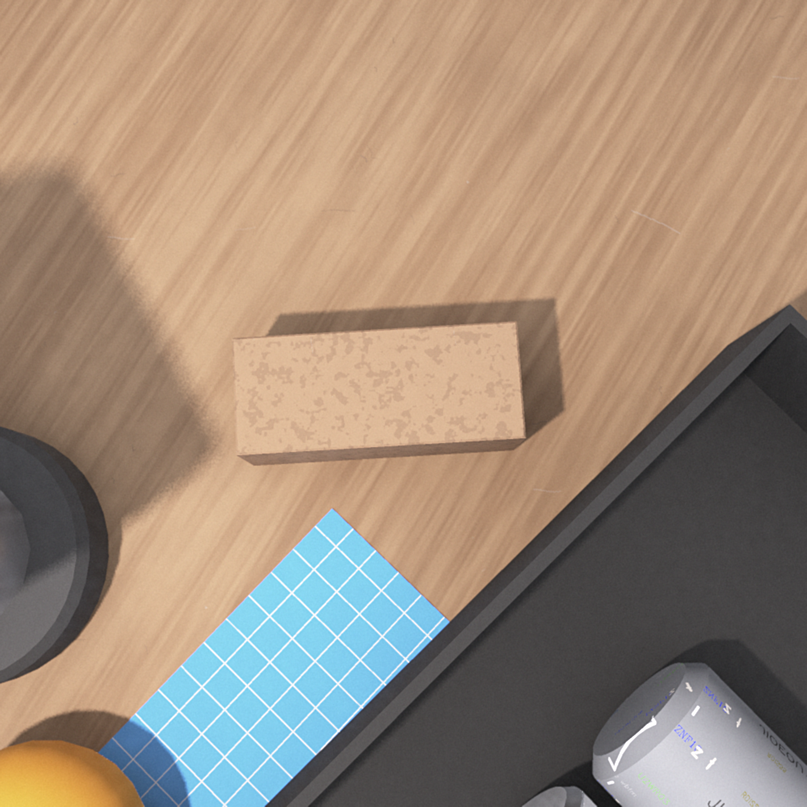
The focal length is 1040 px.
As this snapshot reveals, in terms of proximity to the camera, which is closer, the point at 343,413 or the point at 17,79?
the point at 343,413

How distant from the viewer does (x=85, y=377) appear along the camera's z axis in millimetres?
457

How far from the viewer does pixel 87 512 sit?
42.1 cm

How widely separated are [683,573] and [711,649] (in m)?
0.033

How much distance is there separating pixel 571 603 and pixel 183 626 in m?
0.164

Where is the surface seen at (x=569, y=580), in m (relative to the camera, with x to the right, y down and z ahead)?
(0.070, 0.075, 0.440)

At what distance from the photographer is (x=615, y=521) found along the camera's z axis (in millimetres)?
443

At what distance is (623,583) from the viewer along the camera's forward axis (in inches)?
17.30

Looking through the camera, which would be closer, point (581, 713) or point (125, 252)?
point (581, 713)

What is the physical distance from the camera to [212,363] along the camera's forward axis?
45.7 centimetres

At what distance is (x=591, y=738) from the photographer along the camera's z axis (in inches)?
16.94

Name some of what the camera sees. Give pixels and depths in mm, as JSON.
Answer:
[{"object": "box", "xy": [378, 394], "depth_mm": 405}]

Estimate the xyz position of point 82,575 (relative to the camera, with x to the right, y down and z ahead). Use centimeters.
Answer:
(-12.7, 6.8, 41.2)

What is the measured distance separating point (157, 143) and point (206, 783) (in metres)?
0.279

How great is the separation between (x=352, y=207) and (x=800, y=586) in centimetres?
25.3

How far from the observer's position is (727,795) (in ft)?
1.209

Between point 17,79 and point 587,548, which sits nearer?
point 587,548

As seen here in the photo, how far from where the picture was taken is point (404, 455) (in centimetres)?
44.4
